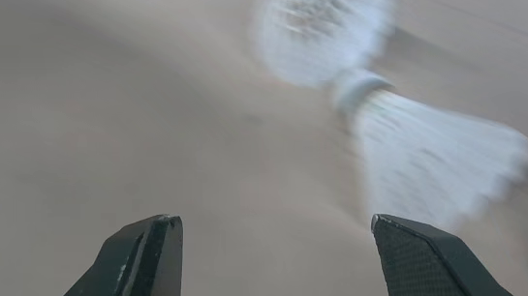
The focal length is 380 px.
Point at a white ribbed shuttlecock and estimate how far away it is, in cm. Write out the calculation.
Location: (323, 23)
Endpoints: (255, 21), (391, 21)
Span in the image = 391 - 255 = 136 px
True span ≈ 8.3 cm
Depth = focal length · true span / span in the image = 380 · 8.3 / 136 = 23.2 cm
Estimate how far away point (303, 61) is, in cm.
21.1
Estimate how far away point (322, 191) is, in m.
0.166
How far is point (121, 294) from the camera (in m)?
0.063
